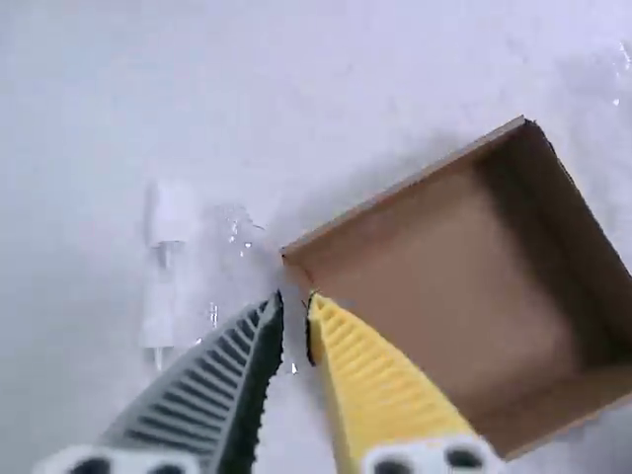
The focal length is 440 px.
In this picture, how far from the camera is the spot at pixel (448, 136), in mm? Approximately 295 mm
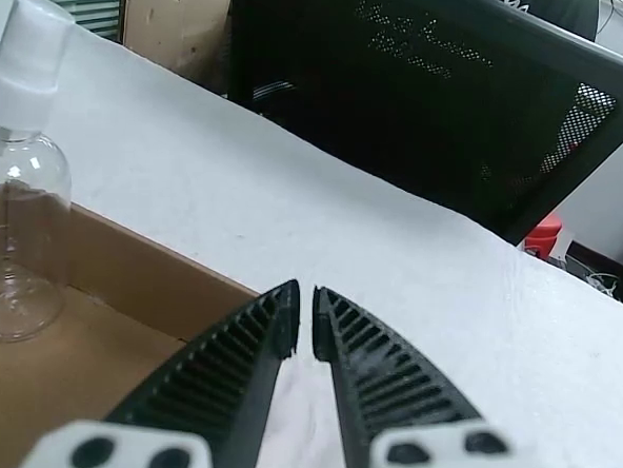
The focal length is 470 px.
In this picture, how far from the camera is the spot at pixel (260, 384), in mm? Approximately 102 mm
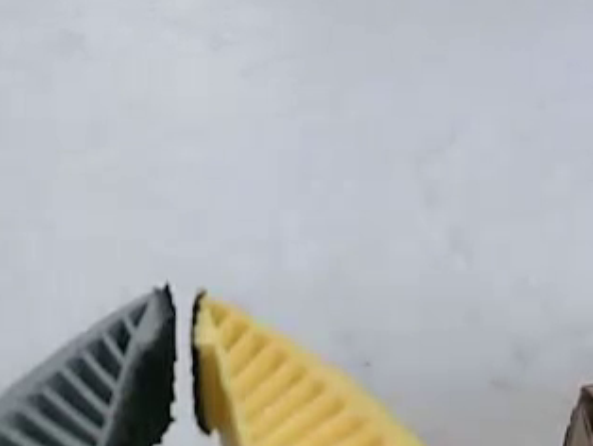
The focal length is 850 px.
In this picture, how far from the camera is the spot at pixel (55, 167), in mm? Approximately 347 mm
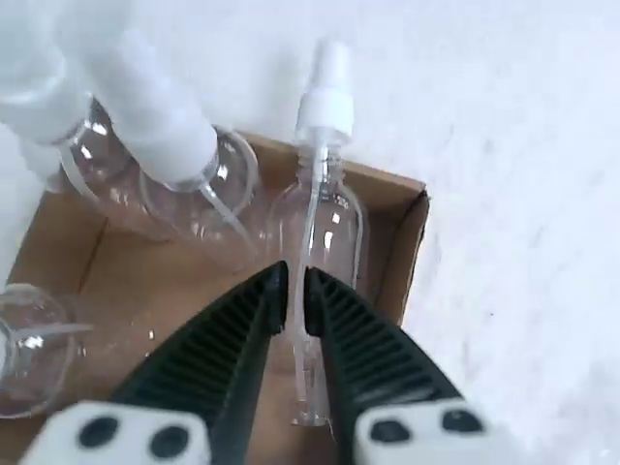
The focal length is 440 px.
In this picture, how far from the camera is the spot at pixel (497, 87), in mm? Approximately 269 mm
